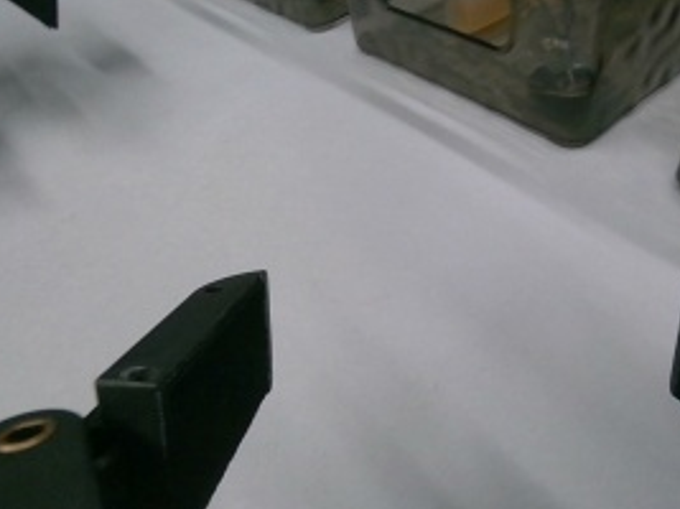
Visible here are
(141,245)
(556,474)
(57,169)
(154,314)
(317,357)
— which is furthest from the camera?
(57,169)

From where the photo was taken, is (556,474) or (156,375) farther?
(556,474)

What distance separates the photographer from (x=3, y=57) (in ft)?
1.266

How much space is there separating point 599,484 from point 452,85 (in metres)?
0.182

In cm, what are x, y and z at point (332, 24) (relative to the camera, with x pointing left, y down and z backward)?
(0.3, -13.3, -32.5)

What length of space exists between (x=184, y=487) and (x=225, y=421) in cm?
1.2

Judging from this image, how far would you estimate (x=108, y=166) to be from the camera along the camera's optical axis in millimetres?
271

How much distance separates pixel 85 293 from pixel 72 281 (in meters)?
0.011

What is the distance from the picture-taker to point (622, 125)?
213 millimetres

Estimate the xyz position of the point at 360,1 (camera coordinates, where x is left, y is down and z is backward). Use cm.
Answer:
(-1.1, -12.4, -27.2)

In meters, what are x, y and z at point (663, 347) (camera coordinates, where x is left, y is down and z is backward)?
(-0.092, 0.026, -0.145)

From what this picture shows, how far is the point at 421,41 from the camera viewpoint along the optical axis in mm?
249

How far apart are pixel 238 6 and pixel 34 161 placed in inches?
6.52

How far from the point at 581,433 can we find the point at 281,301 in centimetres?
10.3

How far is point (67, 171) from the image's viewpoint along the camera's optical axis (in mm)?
276

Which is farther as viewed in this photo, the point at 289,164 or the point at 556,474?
the point at 289,164

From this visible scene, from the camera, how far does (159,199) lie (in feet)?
0.802

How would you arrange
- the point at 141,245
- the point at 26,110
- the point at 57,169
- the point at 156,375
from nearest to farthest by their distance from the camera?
the point at 156,375 < the point at 141,245 < the point at 57,169 < the point at 26,110

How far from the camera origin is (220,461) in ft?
0.265

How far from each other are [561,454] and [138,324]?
14.2cm

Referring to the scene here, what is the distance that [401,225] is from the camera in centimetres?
20.2

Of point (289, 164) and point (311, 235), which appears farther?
point (289, 164)

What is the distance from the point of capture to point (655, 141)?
0.665 ft
